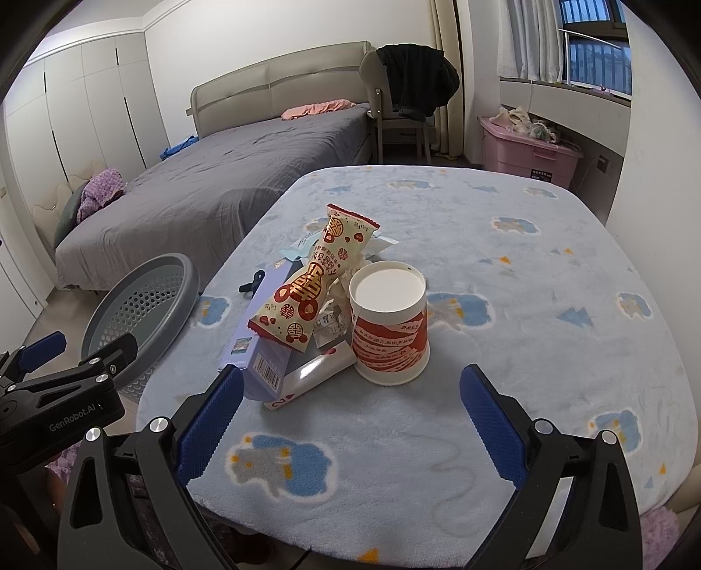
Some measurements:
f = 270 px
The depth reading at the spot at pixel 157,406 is 213 mm.
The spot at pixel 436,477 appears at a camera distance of 155 mm.
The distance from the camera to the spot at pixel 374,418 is 197 mm.
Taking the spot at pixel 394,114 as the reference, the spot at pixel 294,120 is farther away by 216 mm.
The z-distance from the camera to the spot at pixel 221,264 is 612 mm.
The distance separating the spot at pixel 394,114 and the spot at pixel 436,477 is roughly 1781 mm.
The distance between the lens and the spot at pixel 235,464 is 173 mm.
